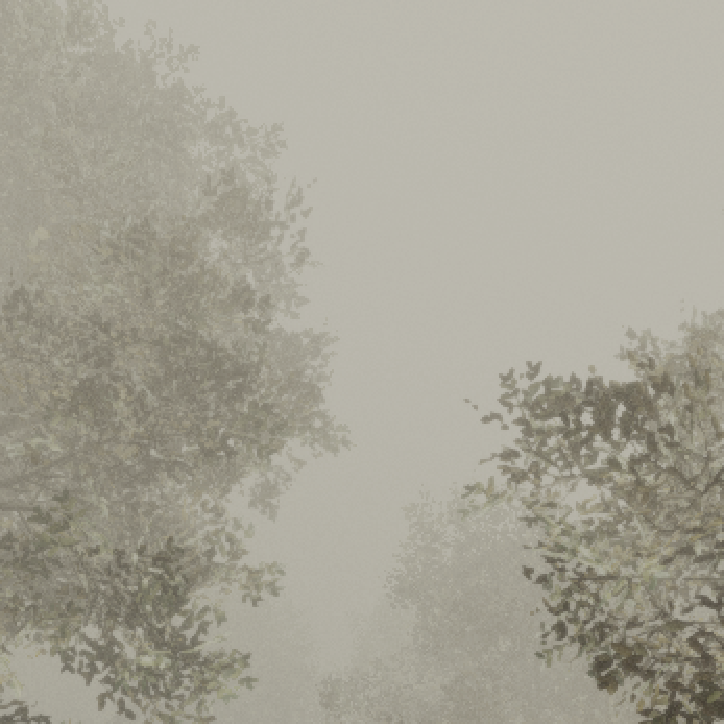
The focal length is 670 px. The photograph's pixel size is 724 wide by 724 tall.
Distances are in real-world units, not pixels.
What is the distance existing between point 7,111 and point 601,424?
38.4ft

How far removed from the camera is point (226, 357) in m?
8.70

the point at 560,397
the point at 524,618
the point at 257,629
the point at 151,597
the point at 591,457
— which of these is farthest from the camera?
the point at 257,629

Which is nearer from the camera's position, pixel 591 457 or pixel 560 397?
pixel 560 397

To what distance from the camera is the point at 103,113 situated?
497 inches

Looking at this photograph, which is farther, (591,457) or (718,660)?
(591,457)

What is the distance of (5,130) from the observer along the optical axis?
1206 centimetres

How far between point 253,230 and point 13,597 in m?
6.57

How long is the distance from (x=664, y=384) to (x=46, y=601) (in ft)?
38.9

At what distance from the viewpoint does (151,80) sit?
13.4 m

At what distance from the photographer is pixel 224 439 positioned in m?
8.85

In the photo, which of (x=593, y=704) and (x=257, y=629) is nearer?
(x=593, y=704)

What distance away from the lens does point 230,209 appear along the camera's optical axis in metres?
10.3

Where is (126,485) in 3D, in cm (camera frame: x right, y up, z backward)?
(-397, -207, -1060)

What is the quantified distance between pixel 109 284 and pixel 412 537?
52.9 feet

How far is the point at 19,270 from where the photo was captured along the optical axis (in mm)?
14390

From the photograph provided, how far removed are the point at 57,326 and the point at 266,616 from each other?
33553mm

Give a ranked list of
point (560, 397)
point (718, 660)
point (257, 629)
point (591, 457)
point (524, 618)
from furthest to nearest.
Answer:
point (257, 629)
point (524, 618)
point (591, 457)
point (560, 397)
point (718, 660)

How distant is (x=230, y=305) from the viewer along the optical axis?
9.43 m

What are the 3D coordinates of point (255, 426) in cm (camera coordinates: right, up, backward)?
(-146, -91, -882)

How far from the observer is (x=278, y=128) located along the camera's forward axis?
12.6m

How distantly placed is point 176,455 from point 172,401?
0.75m

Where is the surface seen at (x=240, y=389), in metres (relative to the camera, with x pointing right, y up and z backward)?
(-1.68, -0.42, -9.03)
